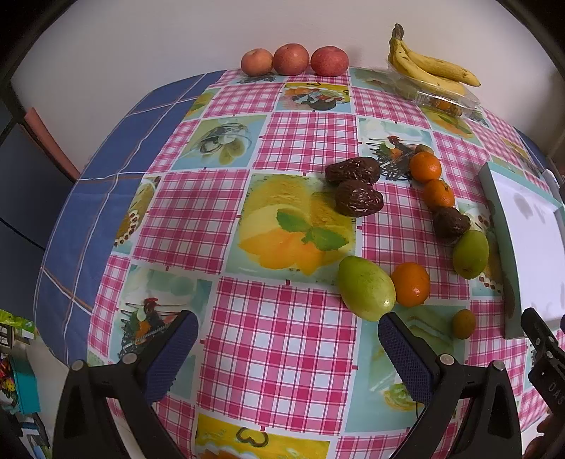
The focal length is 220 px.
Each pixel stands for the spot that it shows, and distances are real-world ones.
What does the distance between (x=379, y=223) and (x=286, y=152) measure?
0.452 feet

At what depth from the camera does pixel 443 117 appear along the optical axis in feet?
0.85

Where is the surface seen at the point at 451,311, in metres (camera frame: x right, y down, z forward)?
(0.156, 0.060, 0.155)

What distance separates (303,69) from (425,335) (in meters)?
0.49

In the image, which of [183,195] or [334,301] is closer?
[334,301]

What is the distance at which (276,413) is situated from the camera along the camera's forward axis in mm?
137

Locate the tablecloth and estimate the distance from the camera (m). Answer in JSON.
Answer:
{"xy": [282, 335], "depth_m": 0.166}

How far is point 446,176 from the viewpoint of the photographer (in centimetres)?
21.5

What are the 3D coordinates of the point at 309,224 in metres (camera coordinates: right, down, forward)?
(0.023, -0.023, 0.204)

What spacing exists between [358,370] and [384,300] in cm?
6.3

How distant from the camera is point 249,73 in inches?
13.85

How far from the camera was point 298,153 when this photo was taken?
0.24 metres

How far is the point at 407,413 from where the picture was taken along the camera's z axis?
0.12 meters

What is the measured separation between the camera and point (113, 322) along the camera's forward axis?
0.580 ft

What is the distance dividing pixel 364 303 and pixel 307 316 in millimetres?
50

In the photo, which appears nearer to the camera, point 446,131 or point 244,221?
point 244,221

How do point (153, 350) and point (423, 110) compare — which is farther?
point (423, 110)

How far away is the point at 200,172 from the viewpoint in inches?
9.70
